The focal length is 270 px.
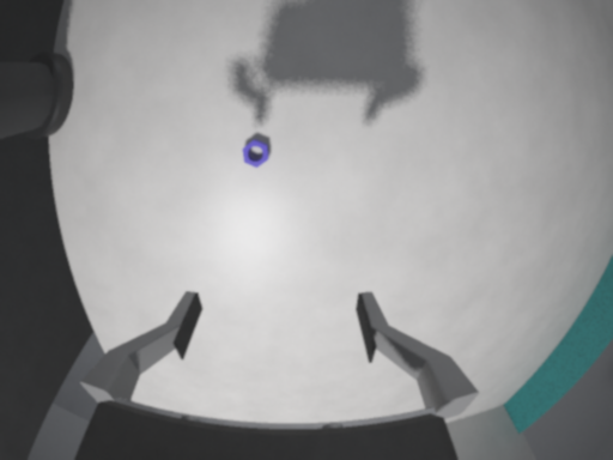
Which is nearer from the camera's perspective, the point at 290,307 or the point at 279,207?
the point at 279,207

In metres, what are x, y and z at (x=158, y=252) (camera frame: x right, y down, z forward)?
(-0.150, 0.022, 0.240)

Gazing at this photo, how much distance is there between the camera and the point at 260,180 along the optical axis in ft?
0.716

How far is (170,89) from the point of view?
177mm

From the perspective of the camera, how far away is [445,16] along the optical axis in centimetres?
15.9

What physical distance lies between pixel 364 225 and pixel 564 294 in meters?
0.487

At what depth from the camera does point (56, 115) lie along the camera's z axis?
0.502ft

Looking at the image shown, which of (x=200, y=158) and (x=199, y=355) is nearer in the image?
(x=200, y=158)

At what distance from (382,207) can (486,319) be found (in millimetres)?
274

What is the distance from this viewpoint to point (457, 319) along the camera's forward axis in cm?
31.7

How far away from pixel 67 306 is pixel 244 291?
0.625 metres

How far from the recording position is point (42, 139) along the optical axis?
345mm

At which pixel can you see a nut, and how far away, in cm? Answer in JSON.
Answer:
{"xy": [255, 161], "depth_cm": 20.4}

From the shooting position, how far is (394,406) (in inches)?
16.42

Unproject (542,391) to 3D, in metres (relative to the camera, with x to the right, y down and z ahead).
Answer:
(0.658, 0.448, 0.431)

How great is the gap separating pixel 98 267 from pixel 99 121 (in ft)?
0.547

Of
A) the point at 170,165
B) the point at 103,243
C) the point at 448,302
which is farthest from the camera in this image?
the point at 448,302

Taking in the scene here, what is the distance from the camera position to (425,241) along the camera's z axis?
25.6 cm
